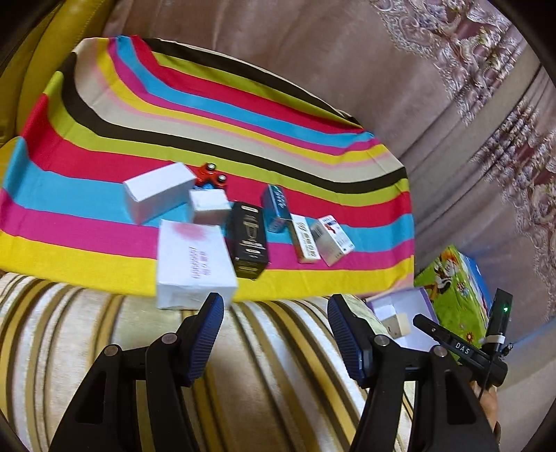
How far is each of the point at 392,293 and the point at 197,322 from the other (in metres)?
0.415

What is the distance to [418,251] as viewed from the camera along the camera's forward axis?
3.346ft

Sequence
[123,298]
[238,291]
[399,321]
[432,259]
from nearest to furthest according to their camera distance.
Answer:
1. [123,298]
2. [238,291]
3. [399,321]
4. [432,259]

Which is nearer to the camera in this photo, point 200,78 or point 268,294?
point 268,294

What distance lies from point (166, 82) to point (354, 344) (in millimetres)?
646

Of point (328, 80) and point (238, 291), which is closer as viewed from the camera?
point (238, 291)

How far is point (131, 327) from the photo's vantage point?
118 millimetres

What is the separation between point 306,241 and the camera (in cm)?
31.2

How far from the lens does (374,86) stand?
0.533m

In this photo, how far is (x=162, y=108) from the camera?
0.369m

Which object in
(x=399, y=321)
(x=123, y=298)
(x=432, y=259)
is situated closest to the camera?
(x=123, y=298)

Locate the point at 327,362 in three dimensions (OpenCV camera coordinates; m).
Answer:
(0.042, 0.098, 0.149)

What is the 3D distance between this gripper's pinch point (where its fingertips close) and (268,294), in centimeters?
12.1

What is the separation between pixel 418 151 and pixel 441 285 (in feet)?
1.658

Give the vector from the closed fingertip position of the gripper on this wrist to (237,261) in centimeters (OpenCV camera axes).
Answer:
(-3.6, -1.4, 8.1)

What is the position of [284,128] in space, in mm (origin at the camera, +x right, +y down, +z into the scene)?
(30, -333, 577)

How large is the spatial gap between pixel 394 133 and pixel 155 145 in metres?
0.714

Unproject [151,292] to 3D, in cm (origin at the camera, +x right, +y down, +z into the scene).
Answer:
(-12.0, 5.0, 18.0)

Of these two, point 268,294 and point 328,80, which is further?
point 328,80

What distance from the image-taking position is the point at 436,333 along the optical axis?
191 millimetres

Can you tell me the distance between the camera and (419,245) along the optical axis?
1.012 meters

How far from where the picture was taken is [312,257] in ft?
0.979

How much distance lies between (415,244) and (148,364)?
1285 millimetres

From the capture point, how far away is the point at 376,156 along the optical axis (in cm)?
58.4

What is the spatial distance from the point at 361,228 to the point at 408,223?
131 millimetres

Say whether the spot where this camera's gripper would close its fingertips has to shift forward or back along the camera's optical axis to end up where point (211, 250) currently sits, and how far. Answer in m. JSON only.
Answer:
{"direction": "forward", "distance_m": 0.055}

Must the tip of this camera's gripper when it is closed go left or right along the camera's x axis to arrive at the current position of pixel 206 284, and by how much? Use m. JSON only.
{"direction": "left", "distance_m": 0.050}
